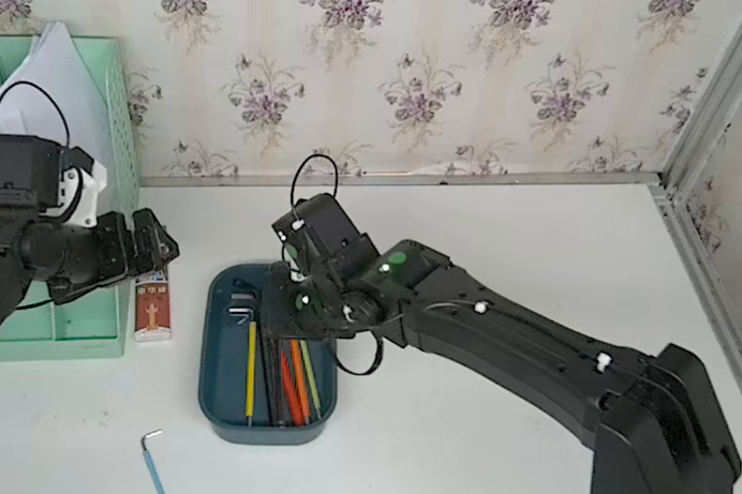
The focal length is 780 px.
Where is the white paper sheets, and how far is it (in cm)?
(49, 94), 75.5 cm
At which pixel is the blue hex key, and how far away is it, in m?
(153, 477), 0.924 m
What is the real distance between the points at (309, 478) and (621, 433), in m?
0.499
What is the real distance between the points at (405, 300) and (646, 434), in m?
0.201
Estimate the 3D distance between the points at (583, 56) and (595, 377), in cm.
73.9
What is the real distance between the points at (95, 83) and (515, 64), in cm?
59.7
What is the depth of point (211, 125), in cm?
120.1
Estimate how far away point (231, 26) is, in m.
1.073
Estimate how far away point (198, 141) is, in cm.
122.4
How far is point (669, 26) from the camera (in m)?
1.081
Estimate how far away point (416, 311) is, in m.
0.618
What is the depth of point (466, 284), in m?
0.627
